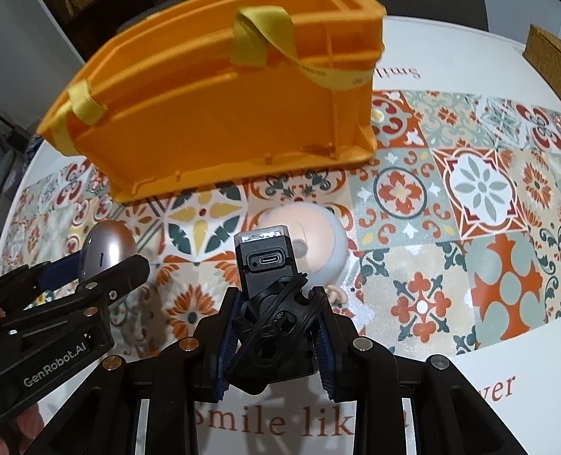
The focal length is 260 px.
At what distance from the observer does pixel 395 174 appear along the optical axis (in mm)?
221

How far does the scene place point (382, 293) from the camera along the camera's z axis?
0.595ft

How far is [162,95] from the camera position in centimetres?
14.9

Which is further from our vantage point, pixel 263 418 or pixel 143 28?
pixel 143 28

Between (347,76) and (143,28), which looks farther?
(143,28)

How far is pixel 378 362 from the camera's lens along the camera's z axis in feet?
0.21

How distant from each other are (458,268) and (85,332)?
244mm

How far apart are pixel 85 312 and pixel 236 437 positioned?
0.15 meters

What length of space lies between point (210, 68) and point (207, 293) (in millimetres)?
171

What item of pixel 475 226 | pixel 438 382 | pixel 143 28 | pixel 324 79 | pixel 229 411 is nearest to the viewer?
pixel 438 382

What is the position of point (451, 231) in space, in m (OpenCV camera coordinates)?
(0.145, 0.003, 0.188)

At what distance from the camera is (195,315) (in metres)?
0.20

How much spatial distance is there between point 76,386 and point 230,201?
11.04 inches

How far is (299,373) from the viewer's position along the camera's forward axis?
0.315 ft

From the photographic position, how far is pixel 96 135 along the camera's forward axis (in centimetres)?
16.6

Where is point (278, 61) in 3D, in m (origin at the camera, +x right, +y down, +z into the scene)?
(-0.001, -0.097, 0.131)

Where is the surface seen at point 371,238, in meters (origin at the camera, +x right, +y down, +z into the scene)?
(0.073, 0.008, 0.201)

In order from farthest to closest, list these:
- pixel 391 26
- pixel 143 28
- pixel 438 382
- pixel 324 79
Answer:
pixel 391 26
pixel 143 28
pixel 324 79
pixel 438 382

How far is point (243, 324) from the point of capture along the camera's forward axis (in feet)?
0.30

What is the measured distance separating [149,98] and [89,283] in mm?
128

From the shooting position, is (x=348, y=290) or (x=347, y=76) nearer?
(x=347, y=76)

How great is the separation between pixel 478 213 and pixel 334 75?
0.17 metres

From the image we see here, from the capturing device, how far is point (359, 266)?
19.4 centimetres
